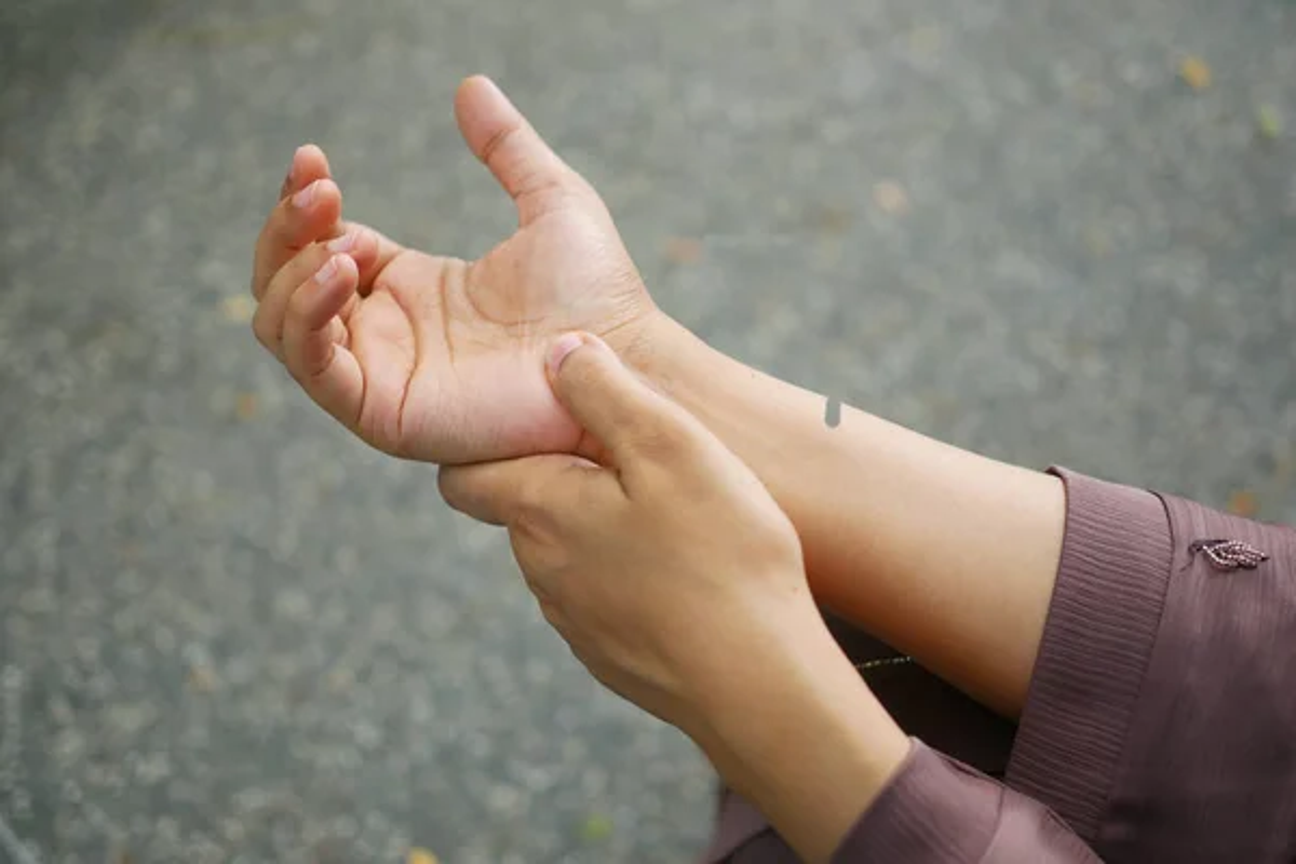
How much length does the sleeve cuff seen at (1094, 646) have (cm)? 12.0 cm.
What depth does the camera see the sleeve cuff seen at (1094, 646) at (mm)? 678 mm.
